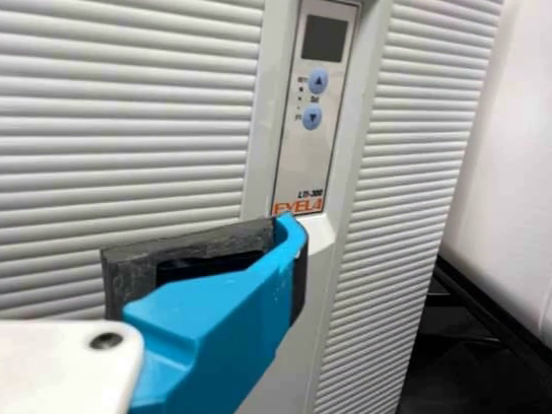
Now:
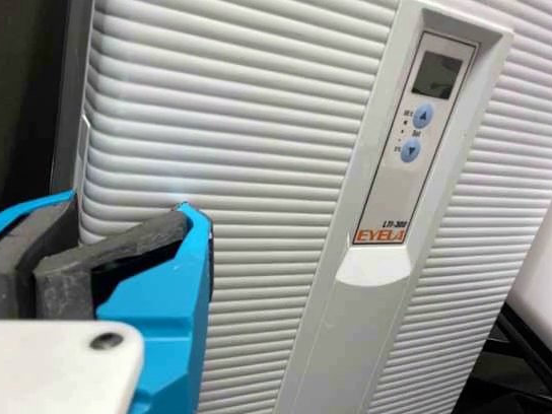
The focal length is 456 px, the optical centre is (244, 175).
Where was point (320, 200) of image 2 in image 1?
[225, 178]
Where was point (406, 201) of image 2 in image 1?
[318, 169]
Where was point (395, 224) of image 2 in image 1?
[311, 194]
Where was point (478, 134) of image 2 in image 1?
[377, 93]
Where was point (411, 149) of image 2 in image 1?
[312, 116]
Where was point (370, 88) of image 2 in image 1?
[257, 58]
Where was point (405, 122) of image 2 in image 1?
[301, 89]
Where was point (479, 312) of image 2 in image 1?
[413, 269]
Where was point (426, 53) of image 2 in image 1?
[309, 17]
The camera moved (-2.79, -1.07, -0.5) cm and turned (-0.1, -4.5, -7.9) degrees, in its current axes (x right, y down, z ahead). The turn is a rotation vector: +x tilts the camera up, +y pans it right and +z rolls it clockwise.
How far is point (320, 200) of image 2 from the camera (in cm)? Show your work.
Match in image 1: (225, 178)
Lens distortion: small
With the camera's turn undone = (225, 178) rotated by (0.1, 4.5, 7.9) degrees = (261, 177)
Parallax in x = 261 − 320 = -59 px
Pixels from centre = 261 − 244 = 17 px
Depth = (focal length × move right − pixels from centre × move ahead) / parallax = (456 × (-2.79) − 17 × (-0.5)) / (-59) = (-1272.24 − (-8.5)) / (-59) = -1263.74 / (-59) = 21.4 cm
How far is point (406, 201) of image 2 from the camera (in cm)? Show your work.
Match in image 1: (318, 169)
Lens distortion: small
With the camera's turn undone = (318, 169) rotated by (0.1, 4.5, 7.9) degrees = (355, 181)
Parallax in x = 355 − 406 = -51 px
Pixels from centre = 355 − 244 = 111 px
Depth = (focal length × move right − pixels from centre × move ahead) / parallax = (456 × (-2.79) − 111 × (-0.5)) / (-51) = (-1272.24 − (-55.5)) / (-51) = -1216.74 / (-51) = 23.9 cm
